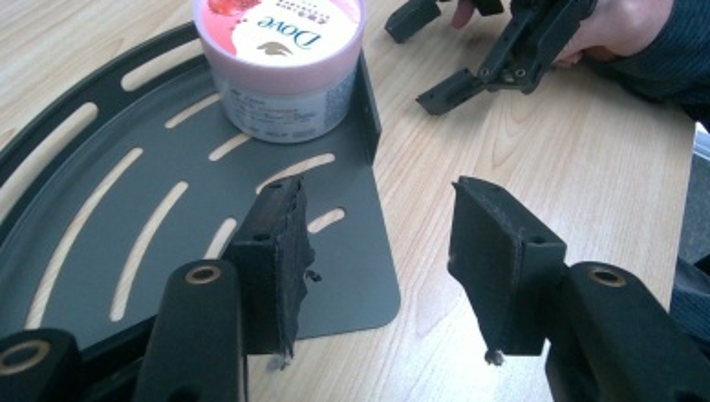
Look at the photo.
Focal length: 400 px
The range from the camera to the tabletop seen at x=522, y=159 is 280 millimetres.
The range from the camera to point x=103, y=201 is 230 millimetres.
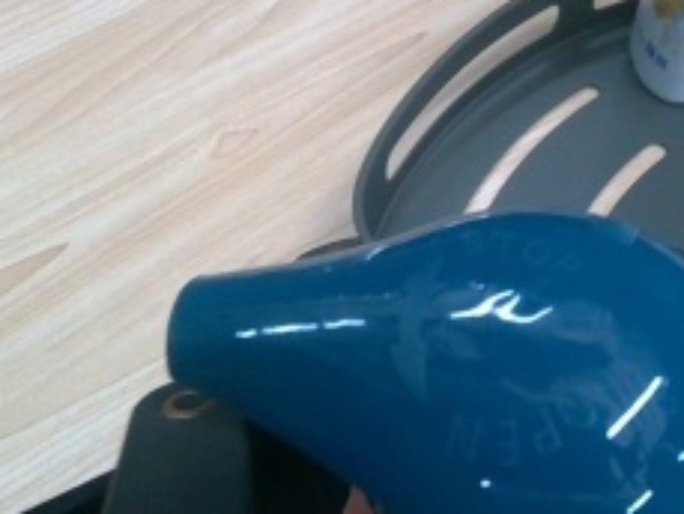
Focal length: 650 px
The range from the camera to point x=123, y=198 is 263 millimetres.
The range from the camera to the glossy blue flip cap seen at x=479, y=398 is 60 millimetres.
